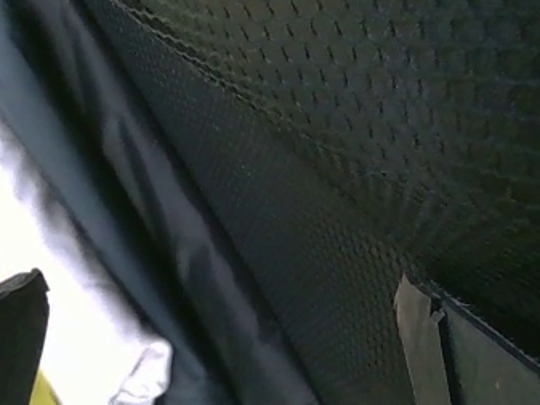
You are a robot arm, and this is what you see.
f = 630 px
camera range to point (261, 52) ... 12.4 cm
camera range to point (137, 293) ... 22.8 cm
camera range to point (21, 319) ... 12.8 cm
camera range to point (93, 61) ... 23.4 cm
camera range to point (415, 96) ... 10.1 cm
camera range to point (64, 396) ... 22.4 cm
